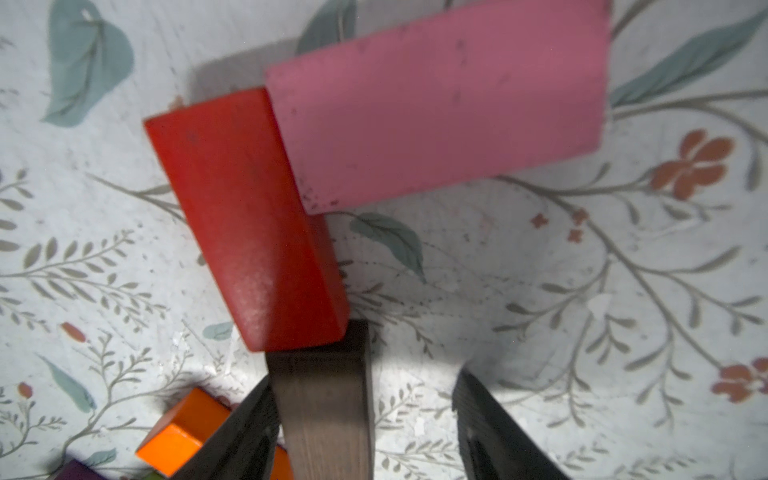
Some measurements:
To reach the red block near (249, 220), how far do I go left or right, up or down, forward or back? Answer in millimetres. left: 29 millimetres; up: 63 millimetres; back: 6 millimetres
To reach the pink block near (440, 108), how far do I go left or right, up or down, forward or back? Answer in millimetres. right: 12 millimetres; up: 85 millimetres; back: 8 millimetres
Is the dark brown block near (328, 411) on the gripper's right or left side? left
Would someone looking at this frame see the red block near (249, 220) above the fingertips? yes
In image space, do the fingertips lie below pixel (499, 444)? no
